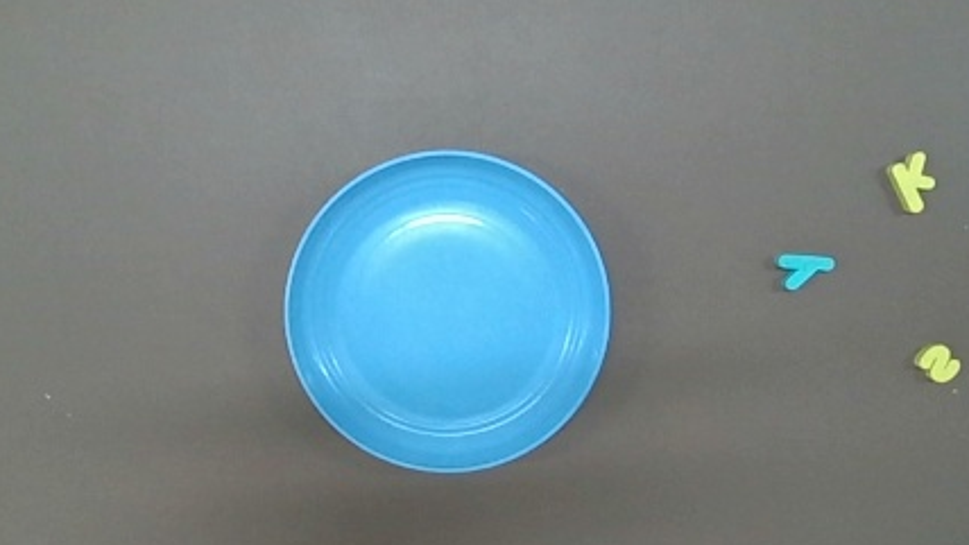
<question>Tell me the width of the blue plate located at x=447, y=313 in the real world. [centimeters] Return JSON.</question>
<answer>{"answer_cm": 19.9}</answer>
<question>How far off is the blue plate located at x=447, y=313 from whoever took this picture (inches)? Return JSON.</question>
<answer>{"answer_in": 21.7}</answer>
